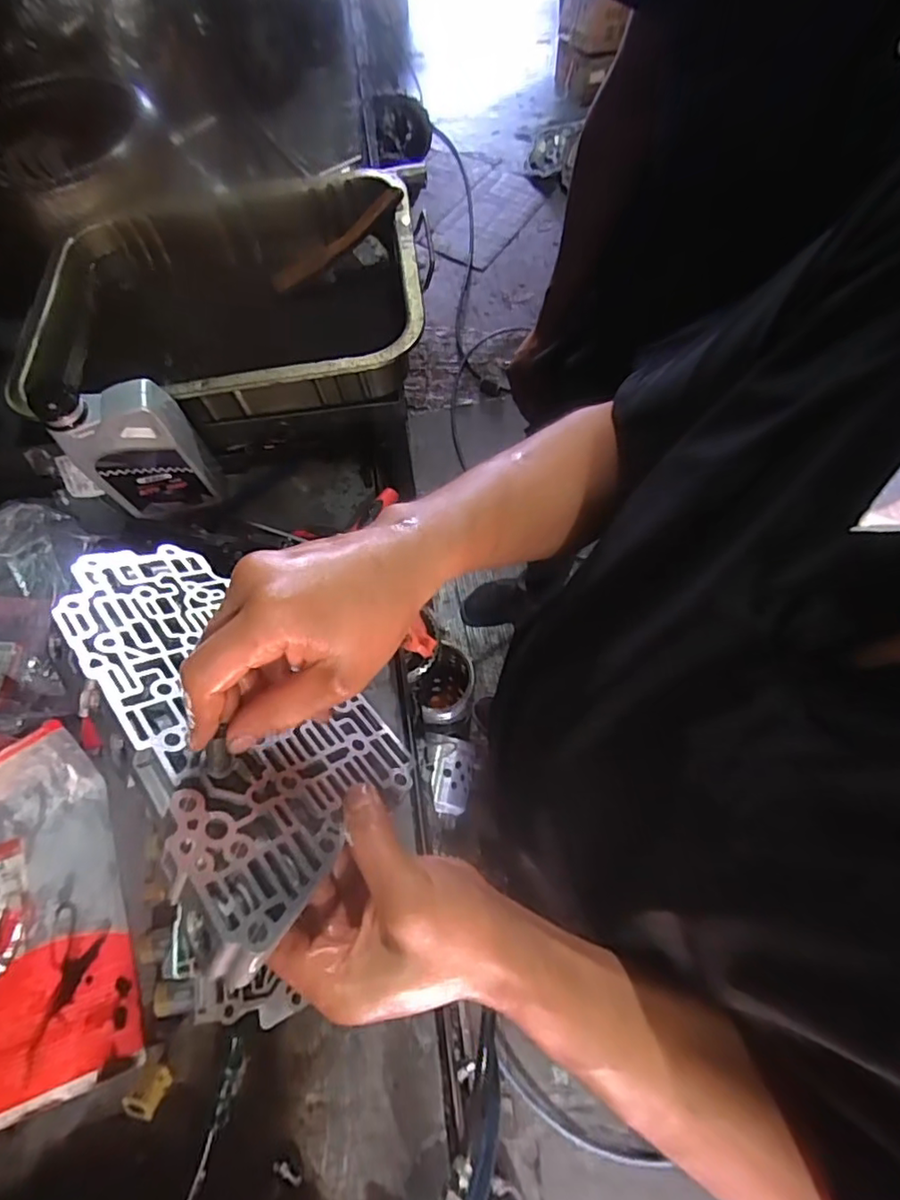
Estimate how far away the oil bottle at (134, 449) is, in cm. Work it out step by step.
Edge pixels: (105, 388), (188, 512)
Physical size ≈ 16.4 cm
Apparent size = sqrt((188 - 105)^2 + (512 - 388)^2) = 149 px
Focal length ≈ 580 px
Distance = focal length * physical size / apparent size = 580 * 16.4 / 149 = 63.8 cm
